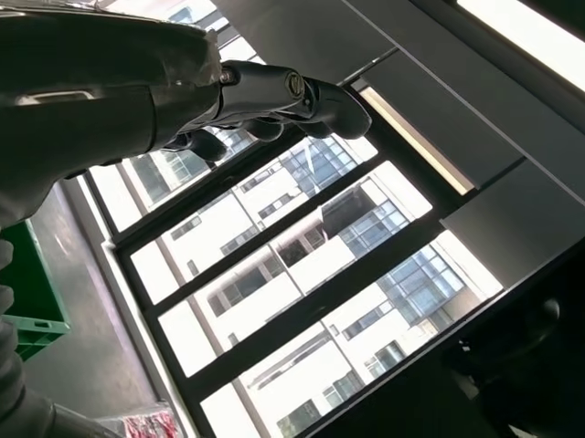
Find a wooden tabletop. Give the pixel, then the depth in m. This photo doesn't show any wooden tabletop.
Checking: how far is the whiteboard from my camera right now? There isn't a whiteboard in this view.
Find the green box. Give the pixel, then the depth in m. x=32, y=292, 0.501 m
